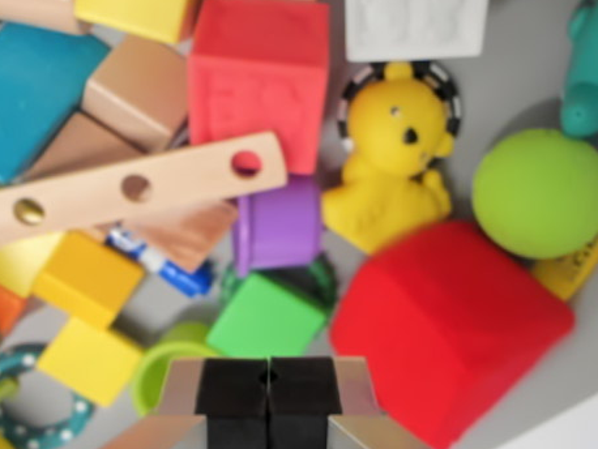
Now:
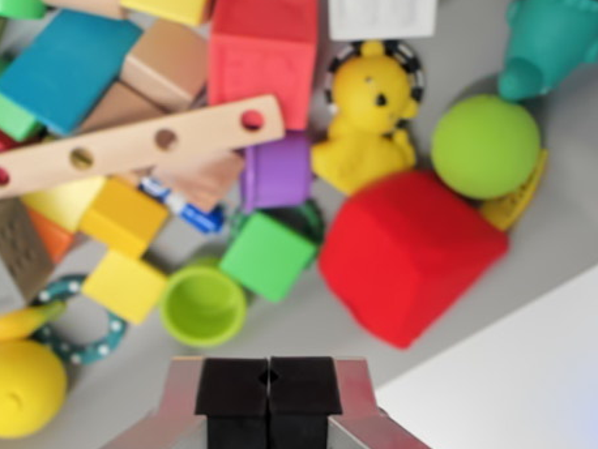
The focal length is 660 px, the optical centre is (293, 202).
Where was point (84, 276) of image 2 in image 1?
[41, 346]
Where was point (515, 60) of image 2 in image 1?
[581, 86]
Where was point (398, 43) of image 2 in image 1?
[431, 64]
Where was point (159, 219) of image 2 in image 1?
[133, 280]
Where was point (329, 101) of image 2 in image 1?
[343, 135]
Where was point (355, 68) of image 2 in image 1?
[377, 95]
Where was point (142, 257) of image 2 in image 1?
[112, 326]
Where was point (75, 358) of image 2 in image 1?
[32, 444]
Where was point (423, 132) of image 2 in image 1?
[461, 173]
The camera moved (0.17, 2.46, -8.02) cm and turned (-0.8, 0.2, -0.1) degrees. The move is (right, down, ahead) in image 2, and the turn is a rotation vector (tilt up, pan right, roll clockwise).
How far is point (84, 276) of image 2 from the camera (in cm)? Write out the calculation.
Match in image 1: (41, 346)
Lens distortion: small
Corrected for the turn = (41, 346) rotated by (0.8, -0.2, 0.1) degrees = (39, 336)
Disparity in y = 336 − 276 = 60 px
Pixels from centre = 336 − 202 = 134 px
Depth = (focal length × move down − pixels from centre × move ahead) ÷ disparity = (660 × 2.46 − 134 × (-8.02)) ÷ 60 = (1623.6 − (-1074.68)) ÷ 60 = 2698.28 ÷ 60 = 45.0 cm
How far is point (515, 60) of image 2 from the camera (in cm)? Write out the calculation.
Match in image 1: (581, 86)
Lens distortion: small
Corrected for the turn = (581, 86) rotated by (0.8, -0.2, 0.1) degrees = (579, 77)
Disparity in x = 579 − 515 = 64 px
Pixels from centre = 579 − 293 = 286 px
Depth = (focal length × move right − pixels from centre × move ahead) ÷ disparity = (660 × 0.17 − 286 × (-8.02)) ÷ 64 = (112.2 − (-2293.72)) ÷ 64 = 2405.92 ÷ 64 = 37.6 cm
